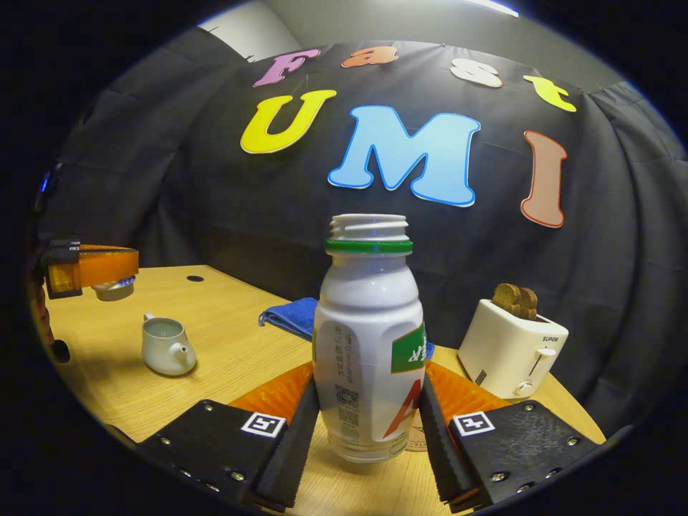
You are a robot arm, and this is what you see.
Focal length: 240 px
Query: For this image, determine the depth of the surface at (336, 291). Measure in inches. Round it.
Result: 3in
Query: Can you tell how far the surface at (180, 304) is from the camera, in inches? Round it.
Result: 16in
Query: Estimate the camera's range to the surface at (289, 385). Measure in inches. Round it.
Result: 4in
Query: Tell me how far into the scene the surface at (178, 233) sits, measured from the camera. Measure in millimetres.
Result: 667mm
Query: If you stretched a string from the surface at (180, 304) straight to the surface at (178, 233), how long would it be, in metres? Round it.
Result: 0.40m
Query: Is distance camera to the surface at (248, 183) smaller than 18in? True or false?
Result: False
